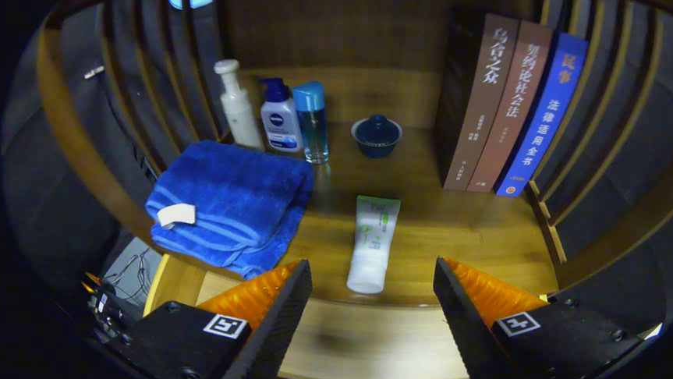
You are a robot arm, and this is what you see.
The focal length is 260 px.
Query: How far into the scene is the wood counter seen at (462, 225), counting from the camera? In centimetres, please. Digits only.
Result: 28.9
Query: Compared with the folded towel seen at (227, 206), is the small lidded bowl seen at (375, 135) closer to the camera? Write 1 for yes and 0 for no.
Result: 0
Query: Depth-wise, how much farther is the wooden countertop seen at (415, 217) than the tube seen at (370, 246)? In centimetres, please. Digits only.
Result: 5.8
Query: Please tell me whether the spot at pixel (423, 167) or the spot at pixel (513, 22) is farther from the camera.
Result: spot at pixel (423, 167)
